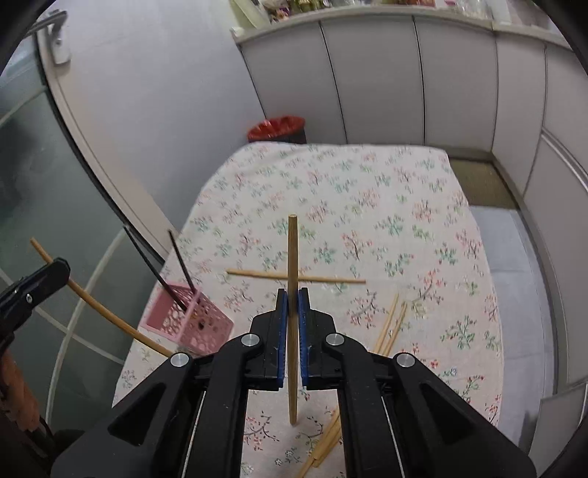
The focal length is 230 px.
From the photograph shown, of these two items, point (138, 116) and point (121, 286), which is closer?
point (121, 286)

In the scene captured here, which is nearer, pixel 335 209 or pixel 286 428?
pixel 286 428

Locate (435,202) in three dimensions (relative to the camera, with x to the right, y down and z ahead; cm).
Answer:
(26.3, -7.1, 35.9)

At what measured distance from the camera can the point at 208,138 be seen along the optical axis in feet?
2.340

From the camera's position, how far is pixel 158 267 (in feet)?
1.489

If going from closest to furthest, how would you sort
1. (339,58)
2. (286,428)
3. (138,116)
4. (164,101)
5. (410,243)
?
(286,428) → (410,243) → (138,116) → (164,101) → (339,58)

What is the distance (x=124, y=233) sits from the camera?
35.7 cm

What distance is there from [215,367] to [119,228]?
0.444 m

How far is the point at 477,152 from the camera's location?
2.615 ft

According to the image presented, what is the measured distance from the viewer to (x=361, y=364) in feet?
0.211

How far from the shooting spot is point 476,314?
0.703 ft

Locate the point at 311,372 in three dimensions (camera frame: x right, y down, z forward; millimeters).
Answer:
(6, 43, 66)

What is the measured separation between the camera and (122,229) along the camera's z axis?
0.359m

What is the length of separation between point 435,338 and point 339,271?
171 mm

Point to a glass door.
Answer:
(44, 183)

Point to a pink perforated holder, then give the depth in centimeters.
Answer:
[192, 319], 23.2 centimeters

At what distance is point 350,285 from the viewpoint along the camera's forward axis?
0.310 metres

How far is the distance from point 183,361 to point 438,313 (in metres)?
0.290

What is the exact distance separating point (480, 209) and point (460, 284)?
68.5 centimetres
